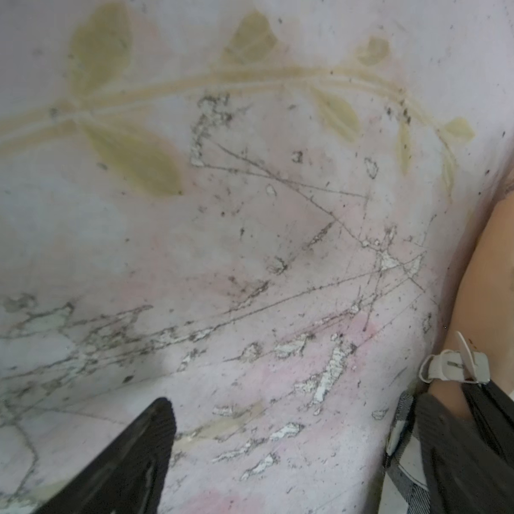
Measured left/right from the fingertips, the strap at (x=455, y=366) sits 94 millimeters right.
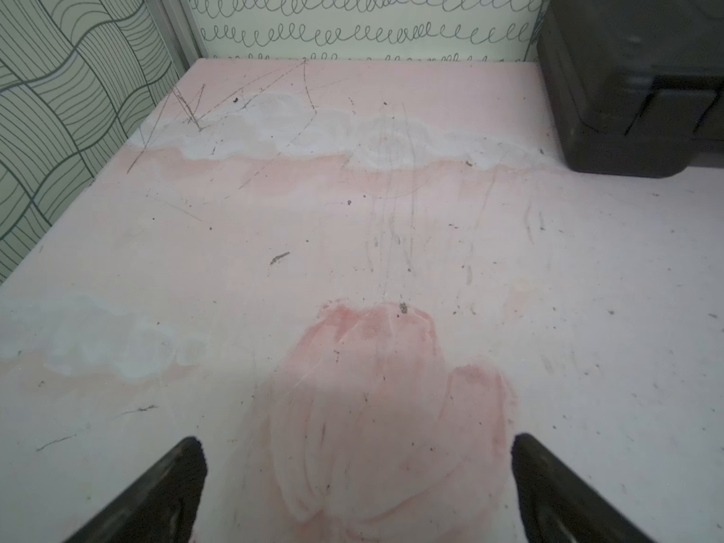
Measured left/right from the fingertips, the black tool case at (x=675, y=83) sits 174 millimeters right.
